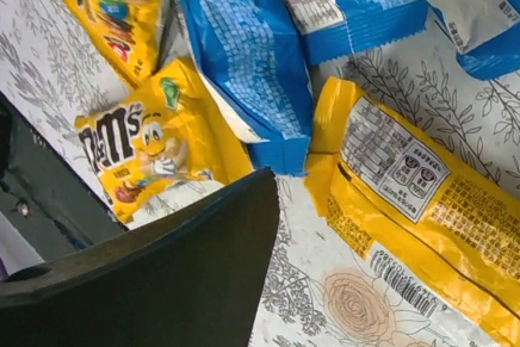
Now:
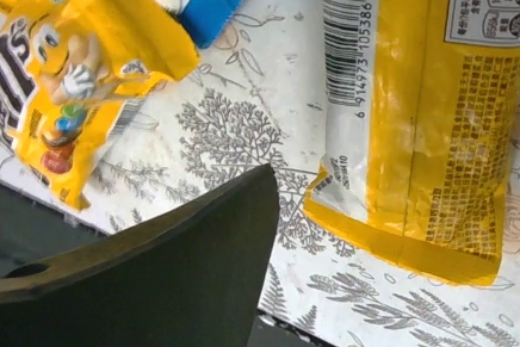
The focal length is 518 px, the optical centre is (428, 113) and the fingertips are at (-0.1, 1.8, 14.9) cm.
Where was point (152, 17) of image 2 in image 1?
[229, 143]
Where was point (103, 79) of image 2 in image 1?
[181, 173]
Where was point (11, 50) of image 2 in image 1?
[125, 123]
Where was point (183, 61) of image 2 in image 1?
[240, 176]
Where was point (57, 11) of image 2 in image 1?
[167, 117]
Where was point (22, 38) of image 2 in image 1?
[136, 121]
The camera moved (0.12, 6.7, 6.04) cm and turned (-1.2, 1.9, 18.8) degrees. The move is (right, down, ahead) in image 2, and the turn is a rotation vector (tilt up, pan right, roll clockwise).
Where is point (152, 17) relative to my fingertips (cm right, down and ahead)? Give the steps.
Same point in image 1: (229, 143)
Lens distortion: small
With the camera's turn undone = (229, 143) rotated by (1.2, -1.9, -18.8) degrees = (229, 199)
Parallax in y = 199 - 17 = 182 px
Pixels from centre = 199 - 113 = 86 px
Depth = (focal length * move down - pixels from centre * move ahead) / parallax = (518 * 6.7 - 86 * 6.04) / 182 = (3470.6 - 519.44) / 182 = 2951.16 / 182 = 16.2 cm
Right of the camera = (x - centre x) * depth / focal length = (152 - 428) * 16.2 / 518 = -8.6 cm
Down from the camera = (y - centre y) * depth / focal length = (17 - 113) * 16.2 / 518 = -3.0 cm
Offset = (right, down, depth) - fingertips = (-8.6, -3.0, 16.2) - (-0.1, 1.8, 14.9) = (-8.5, -4.8, 1.3) cm
Is that point where the fingertips would close? no
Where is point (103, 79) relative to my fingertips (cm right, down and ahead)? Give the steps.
Same point in image 1: (181, 173)
Lens distortion: small
With the camera's turn undone = (181, 173) rotated by (1.2, -1.9, -18.8) degrees = (192, 243)
Parallax in y = 243 - 79 = 164 px
Pixels from centre = 243 - 113 = 130 px
Depth = (focal length * move down - pixels from centre * move ahead) / parallax = (518 * 6.7 - 130 * 6.04) / 164 = (3470.6 - 785.2) / 164 = 2685.4 / 164 = 16.4 cm
Right of the camera ≈ -10.5 cm
Down from the camera ≈ -1.1 cm
Offset = (right, down, depth) - fingertips = (-10.5, -1.1, 16.4) - (-0.1, 1.8, 14.9) = (-10.4, -2.9, 1.5) cm
Is that point where the fingertips would close? no
